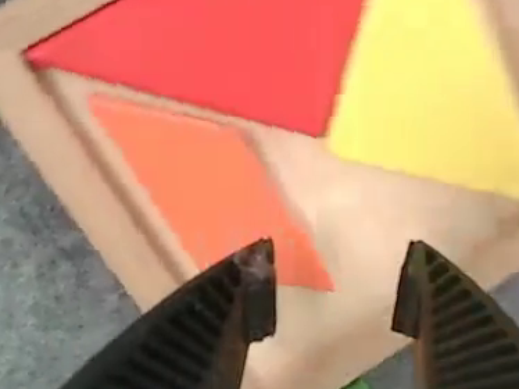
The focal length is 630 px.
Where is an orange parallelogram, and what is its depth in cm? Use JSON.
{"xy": [207, 189], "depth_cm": 15.1}
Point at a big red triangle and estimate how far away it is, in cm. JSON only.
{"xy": [247, 36], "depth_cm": 14.5}
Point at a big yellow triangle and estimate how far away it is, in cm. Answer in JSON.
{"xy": [443, 92], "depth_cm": 16.1}
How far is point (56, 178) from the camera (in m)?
0.143
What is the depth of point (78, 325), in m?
0.159
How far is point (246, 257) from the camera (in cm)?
11.6
